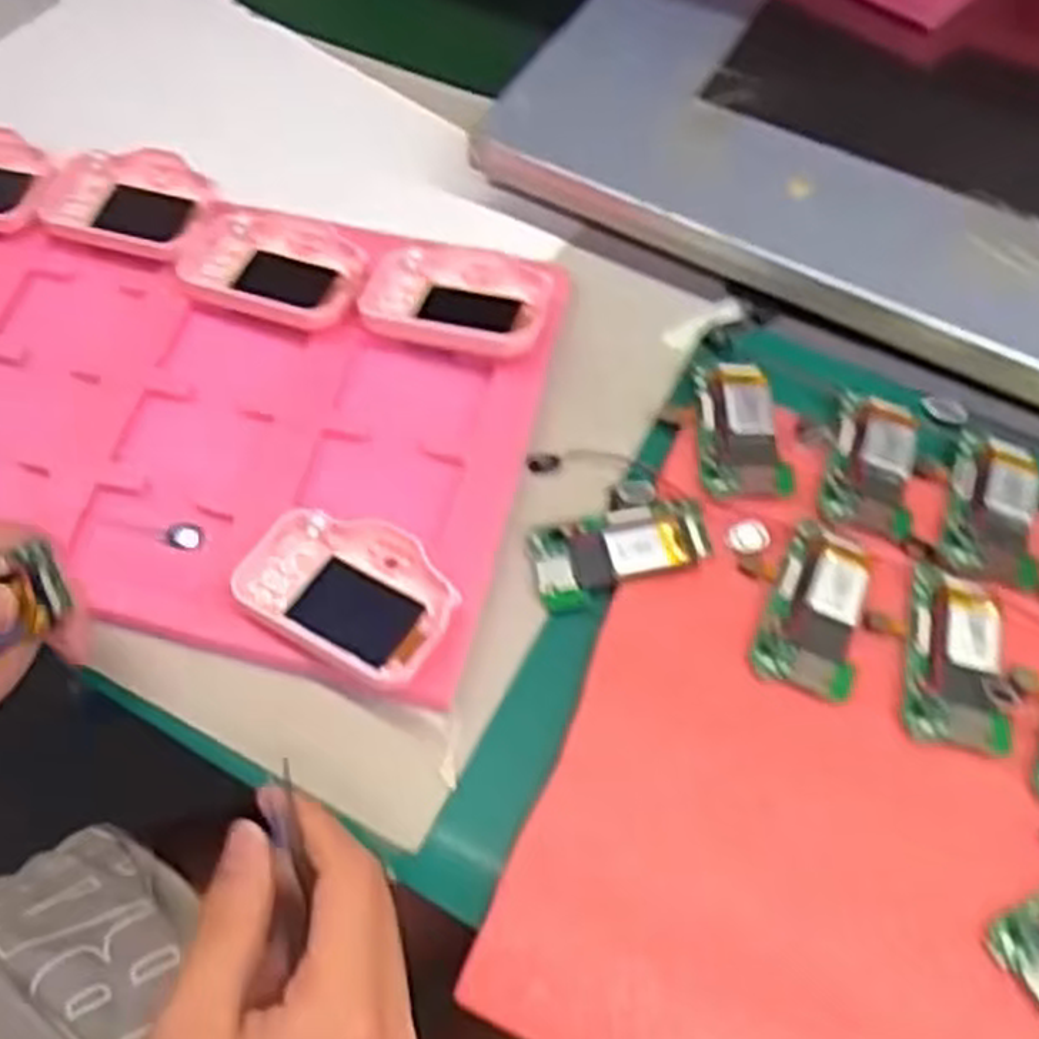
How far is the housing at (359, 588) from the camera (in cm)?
44.3
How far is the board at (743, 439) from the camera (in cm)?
47.3
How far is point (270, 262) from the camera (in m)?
0.52
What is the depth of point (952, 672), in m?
0.41
